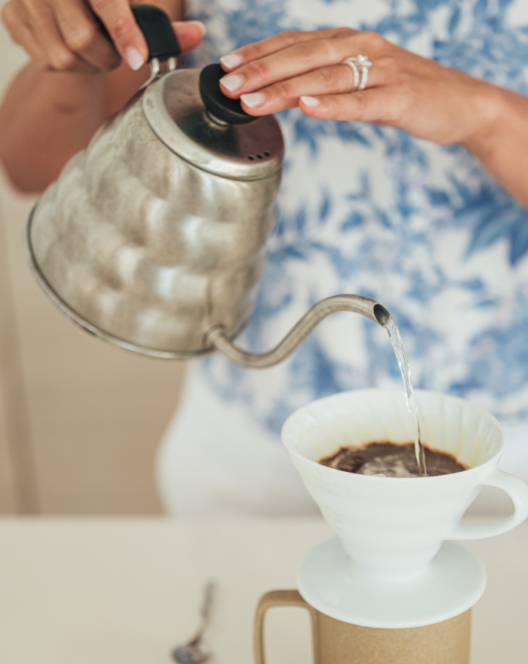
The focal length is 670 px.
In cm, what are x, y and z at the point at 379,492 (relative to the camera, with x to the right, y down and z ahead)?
(6, 9, 36)

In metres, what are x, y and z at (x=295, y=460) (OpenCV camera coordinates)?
(0.02, 0.07, 0.39)

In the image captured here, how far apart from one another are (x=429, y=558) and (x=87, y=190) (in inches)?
14.5

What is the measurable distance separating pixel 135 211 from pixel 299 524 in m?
0.40

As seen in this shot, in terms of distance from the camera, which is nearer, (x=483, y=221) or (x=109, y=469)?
(x=483, y=221)

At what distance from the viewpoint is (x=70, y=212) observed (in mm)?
541

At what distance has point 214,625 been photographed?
59 centimetres

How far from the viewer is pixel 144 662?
549mm

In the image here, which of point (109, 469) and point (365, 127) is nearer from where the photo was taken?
point (365, 127)

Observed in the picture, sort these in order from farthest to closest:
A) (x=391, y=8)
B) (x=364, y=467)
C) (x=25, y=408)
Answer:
(x=25, y=408), (x=391, y=8), (x=364, y=467)

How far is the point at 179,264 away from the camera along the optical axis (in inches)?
20.4

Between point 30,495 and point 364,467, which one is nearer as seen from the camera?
point 364,467

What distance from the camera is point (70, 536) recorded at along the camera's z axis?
720 mm

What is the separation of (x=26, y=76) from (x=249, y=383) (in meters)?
0.46

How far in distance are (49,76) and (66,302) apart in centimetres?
34

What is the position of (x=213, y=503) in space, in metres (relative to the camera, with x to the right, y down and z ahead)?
(-0.07, 0.23, 0.90)

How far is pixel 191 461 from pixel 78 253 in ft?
1.42

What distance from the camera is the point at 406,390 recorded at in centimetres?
44

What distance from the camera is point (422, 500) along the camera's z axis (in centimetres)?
36

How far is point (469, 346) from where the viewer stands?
0.77 m

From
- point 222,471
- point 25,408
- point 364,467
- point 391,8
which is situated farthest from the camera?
point 25,408

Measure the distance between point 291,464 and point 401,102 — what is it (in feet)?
1.51

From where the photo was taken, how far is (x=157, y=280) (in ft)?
1.73
